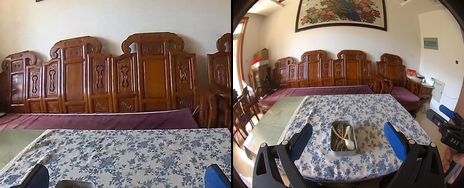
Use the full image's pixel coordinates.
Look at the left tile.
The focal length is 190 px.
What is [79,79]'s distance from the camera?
1.721 metres

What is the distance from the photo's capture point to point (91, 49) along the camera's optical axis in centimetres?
168.9

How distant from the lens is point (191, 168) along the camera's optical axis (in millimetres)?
594

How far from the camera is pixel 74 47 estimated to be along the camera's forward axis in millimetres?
1719

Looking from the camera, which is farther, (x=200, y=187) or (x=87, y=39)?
(x=87, y=39)

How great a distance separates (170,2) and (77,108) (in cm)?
125.2

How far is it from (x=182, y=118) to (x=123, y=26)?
0.924 metres

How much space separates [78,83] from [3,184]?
4.031ft

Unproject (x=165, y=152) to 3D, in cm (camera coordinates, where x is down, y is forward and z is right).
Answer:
(23.0, 71.7, 19.6)

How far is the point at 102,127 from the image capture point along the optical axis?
1.322 meters

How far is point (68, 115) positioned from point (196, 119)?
41.97 inches

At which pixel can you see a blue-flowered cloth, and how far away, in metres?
[159, 168], 0.621 metres

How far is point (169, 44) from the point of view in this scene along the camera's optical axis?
152.1 centimetres

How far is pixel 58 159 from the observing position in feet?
2.431

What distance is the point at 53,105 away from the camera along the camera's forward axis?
178.4cm

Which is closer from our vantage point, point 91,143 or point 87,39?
point 91,143

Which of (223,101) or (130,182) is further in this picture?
(223,101)

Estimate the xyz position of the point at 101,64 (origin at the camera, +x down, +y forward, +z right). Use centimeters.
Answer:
(-25.6, 167.0, -12.3)
